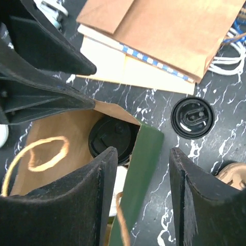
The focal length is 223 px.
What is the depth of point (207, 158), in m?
0.466
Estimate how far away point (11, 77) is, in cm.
14.9
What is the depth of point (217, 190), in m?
0.075
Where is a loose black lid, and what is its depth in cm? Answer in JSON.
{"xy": [193, 117], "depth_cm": 44.6}
